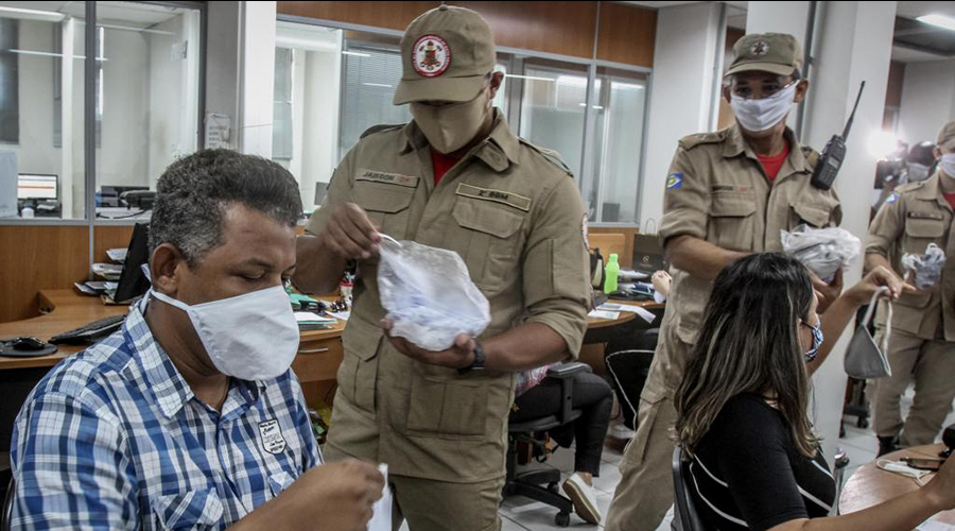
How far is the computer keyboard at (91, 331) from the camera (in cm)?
306.6
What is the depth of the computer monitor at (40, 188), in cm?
481.2
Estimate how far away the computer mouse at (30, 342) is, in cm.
290.8
